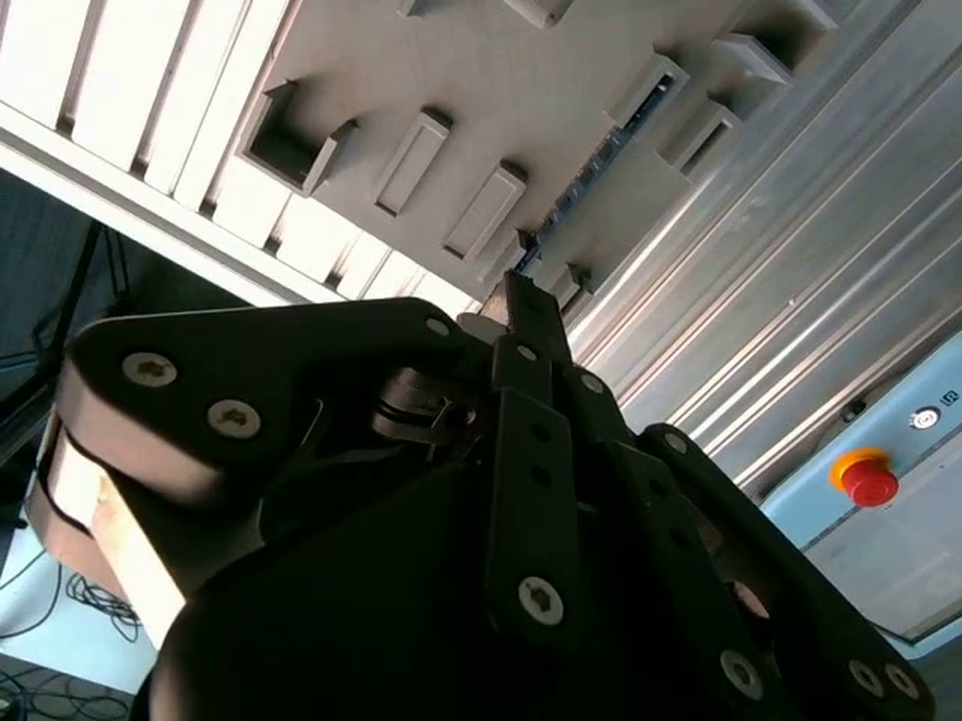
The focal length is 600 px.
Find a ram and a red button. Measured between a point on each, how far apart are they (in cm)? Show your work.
Ram: pixel (639, 113), depth: about 27.7 cm
Red button: pixel (869, 476), depth: about 36.0 cm
Offset in the image plane: about 24.9 cm
Depth offset = 36.0 - 27.7 = 8.3 cm
Straight-line distance = sqrt(offset in the image plane^2 + depth offset^2) = sqrt(24.9^2 + 8.3^2) = 26.2 cm
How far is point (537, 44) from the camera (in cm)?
28.1
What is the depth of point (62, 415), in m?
0.08
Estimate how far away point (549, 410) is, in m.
0.11
